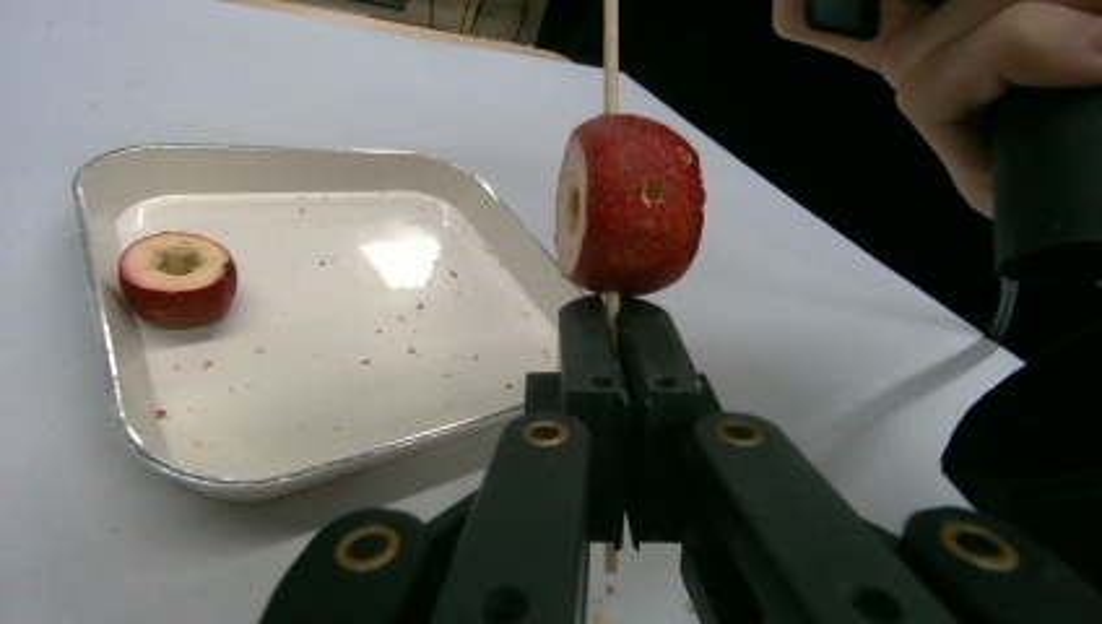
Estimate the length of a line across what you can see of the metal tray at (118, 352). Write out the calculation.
Real size ≈ 15.0 cm
Opposite edges: (104, 342), (542, 251)
Apparent size = √((542 - 104)² + (342 - 251)²) = 447 px
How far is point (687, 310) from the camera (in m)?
0.278
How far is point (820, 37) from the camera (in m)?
0.147
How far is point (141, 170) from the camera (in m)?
0.198
